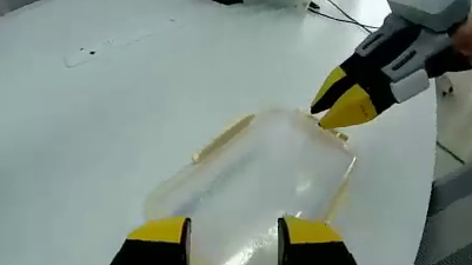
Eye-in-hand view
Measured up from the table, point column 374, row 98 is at five inches.
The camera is nine inches above the table.
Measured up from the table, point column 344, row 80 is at five inches.
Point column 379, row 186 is zero inches above the table.
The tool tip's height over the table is four inches.
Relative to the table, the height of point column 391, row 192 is zero inches.
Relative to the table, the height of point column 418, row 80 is six inches.
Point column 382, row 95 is five inches above the table.
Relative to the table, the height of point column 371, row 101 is five inches.
